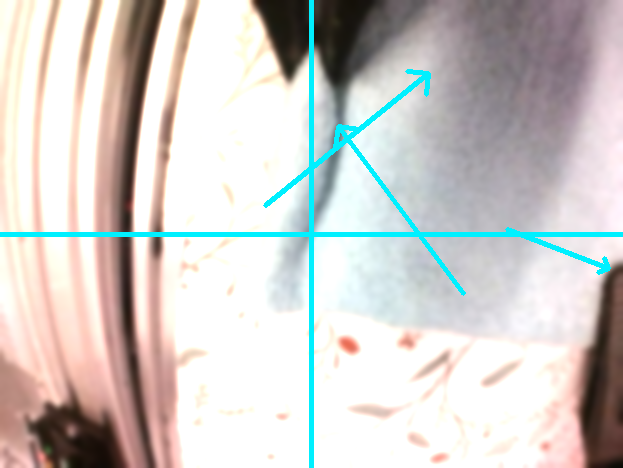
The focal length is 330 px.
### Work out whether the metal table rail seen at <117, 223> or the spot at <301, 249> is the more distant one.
It would be the metal table rail seen at <117, 223>.

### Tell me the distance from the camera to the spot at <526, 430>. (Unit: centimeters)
Approximately 14.8 centimetres.

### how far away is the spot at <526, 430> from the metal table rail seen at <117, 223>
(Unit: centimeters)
Approximately 25.3 centimetres.

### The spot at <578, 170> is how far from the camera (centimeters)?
Roughly 9.2 centimetres.

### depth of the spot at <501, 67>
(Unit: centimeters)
It's 8.4 centimetres away.

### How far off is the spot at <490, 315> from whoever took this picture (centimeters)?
Close to 11.3 centimetres.

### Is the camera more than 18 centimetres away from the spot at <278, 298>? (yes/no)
no

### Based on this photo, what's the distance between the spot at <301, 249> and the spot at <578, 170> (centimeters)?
It's about 10.6 centimetres.

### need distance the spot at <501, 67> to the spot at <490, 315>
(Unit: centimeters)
Around 8.9 centimetres.

